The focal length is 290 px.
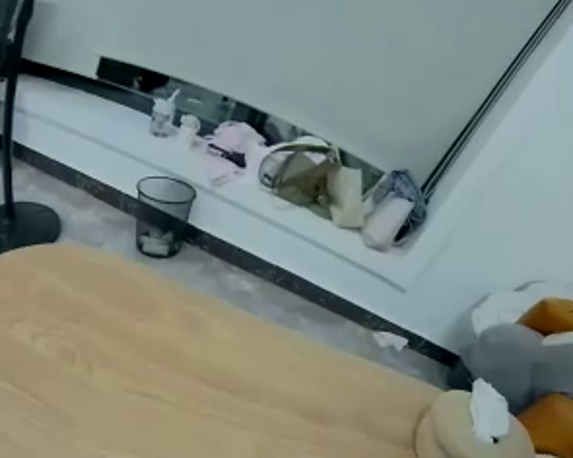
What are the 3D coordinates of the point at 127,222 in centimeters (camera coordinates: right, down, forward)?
(-71.3, -5.8, 136.3)

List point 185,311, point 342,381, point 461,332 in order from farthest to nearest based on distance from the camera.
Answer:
point 461,332
point 185,311
point 342,381

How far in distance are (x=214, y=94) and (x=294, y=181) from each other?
58.7cm

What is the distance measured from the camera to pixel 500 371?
2.011 feet

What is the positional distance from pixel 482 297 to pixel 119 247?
5.067ft

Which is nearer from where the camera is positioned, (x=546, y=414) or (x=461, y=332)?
(x=546, y=414)

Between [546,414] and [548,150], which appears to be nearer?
[546,414]

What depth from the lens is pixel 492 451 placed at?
0.26 meters

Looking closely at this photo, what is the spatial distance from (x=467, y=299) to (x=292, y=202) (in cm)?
84.6

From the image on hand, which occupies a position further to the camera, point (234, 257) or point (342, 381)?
point (234, 257)

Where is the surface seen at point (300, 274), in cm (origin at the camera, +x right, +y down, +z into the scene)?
(5.5, 19.3, 128.0)

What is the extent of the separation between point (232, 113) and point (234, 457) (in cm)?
135.9

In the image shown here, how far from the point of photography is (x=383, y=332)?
1234 millimetres

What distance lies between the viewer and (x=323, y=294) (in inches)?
50.13

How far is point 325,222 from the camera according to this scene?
3.875 feet

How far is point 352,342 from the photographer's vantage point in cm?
116.3

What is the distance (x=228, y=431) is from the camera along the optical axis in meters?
0.30

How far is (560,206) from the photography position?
850 mm

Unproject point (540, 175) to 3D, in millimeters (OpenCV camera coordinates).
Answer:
(897, -270, 858)

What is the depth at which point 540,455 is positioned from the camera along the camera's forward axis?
16.43 inches

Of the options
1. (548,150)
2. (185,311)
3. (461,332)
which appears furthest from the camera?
(461,332)

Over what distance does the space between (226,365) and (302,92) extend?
3.889 feet

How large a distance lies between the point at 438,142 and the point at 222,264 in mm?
1062
